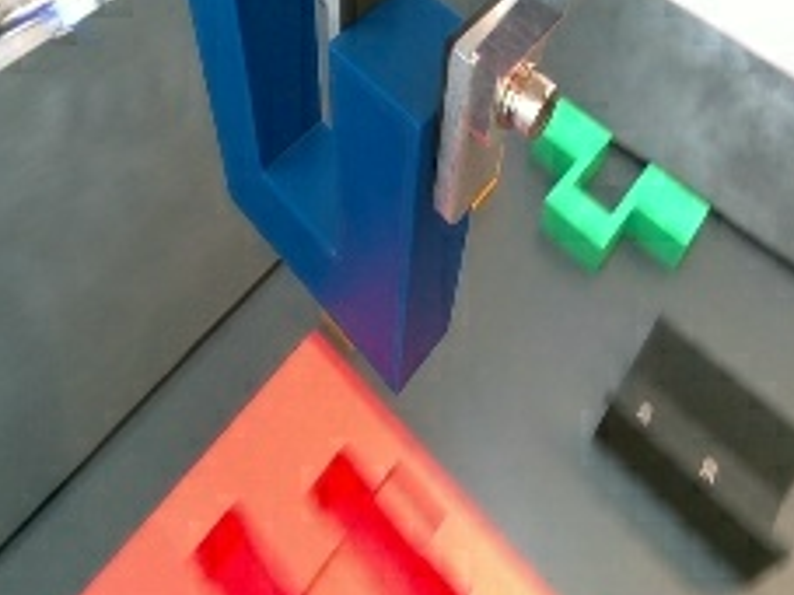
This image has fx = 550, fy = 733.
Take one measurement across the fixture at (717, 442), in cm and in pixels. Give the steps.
True span ~ 9.3 cm
Opposite edges: (669, 503), (756, 394)
Apparent span = sqrt((756 - 669)**2 + (503 - 394)**2) = 139 px
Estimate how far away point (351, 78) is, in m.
0.140
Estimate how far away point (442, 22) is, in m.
0.145
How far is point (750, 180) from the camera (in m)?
0.507
